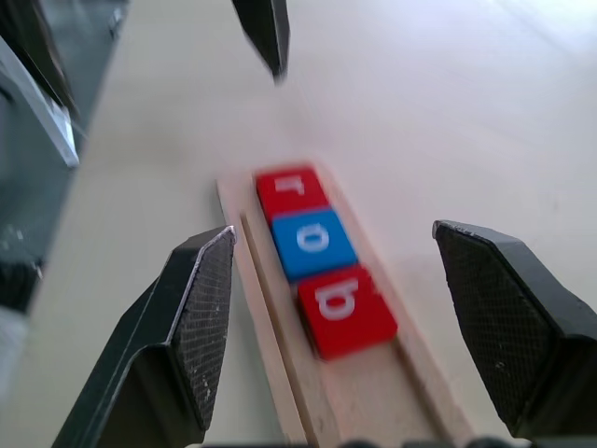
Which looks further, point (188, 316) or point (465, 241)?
point (465, 241)

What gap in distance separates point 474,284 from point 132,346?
71 mm

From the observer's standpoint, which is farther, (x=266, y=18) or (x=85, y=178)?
(x=85, y=178)

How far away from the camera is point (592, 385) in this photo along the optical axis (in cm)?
5.7

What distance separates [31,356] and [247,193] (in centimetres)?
11.4

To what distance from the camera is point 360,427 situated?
124 mm

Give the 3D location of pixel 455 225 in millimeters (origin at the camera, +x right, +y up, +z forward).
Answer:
(42, 0, 94)

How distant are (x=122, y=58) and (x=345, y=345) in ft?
0.97

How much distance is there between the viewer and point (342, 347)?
0.13 m

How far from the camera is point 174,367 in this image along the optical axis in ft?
0.20

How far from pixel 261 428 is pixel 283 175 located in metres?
0.12

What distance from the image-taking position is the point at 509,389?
0.07 m

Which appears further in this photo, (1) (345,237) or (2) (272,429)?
(1) (345,237)

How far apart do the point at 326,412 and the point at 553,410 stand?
79mm

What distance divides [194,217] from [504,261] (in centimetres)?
14.6

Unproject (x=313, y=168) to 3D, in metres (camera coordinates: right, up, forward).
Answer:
(0.011, 0.030, 0.198)

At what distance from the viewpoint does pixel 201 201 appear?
0.19 meters

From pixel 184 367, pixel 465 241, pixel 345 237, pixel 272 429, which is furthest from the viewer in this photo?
pixel 345 237

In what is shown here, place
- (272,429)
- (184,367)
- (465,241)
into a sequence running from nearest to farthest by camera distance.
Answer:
(184,367), (465,241), (272,429)

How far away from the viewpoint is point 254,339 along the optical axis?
143mm

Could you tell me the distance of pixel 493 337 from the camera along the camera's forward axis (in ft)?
0.24

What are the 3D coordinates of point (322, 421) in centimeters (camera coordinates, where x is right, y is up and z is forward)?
(1.0, -6.7, 12.4)

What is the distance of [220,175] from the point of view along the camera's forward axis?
20.7cm
